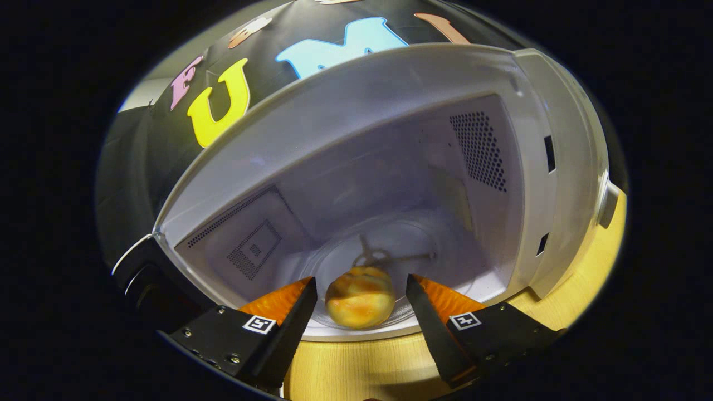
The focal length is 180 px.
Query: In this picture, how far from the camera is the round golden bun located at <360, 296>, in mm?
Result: 122 millimeters.
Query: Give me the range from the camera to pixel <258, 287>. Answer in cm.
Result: 18.3 centimeters.
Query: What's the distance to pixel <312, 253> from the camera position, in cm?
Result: 29.8 centimeters.
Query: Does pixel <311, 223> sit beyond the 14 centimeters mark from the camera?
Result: Yes.
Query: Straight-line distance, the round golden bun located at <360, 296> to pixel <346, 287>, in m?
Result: 0.015 meters.
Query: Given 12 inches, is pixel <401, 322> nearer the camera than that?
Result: Yes.
